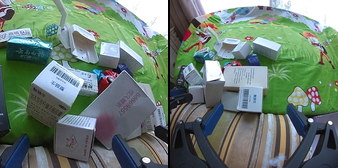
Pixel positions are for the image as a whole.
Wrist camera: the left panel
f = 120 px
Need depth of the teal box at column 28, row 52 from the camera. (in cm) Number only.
15.5
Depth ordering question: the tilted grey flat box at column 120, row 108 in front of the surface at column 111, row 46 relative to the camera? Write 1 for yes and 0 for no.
1
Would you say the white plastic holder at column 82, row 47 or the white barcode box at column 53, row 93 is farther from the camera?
white plastic holder
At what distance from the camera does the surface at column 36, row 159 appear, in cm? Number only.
9.5
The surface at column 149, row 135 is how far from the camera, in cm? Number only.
19.9
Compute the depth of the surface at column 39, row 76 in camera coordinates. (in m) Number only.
0.098
